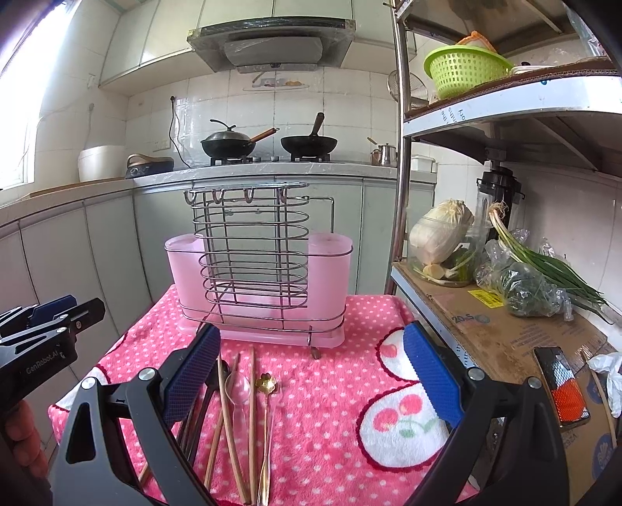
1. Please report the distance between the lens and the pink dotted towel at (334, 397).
Approx. 10.2 in.
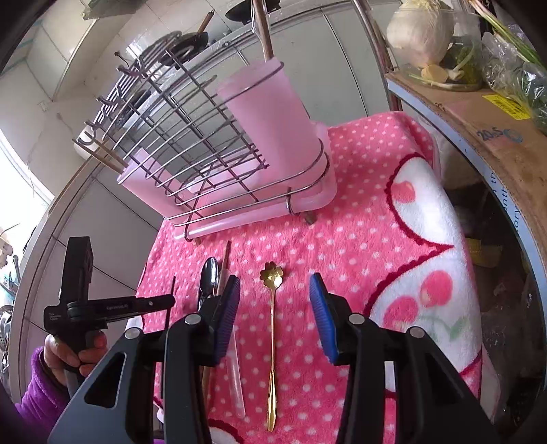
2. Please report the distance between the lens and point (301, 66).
Approx. 27.4 in.
